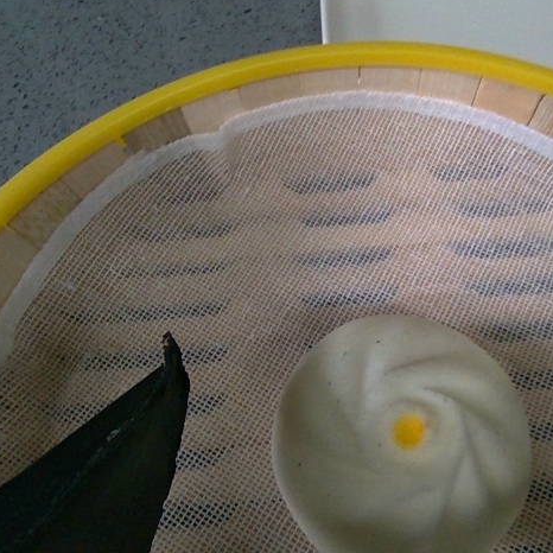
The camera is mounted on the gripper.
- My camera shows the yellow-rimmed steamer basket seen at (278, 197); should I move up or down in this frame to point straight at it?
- up
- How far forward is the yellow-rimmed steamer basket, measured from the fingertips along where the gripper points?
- about 6.4 cm
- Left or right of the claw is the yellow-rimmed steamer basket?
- left
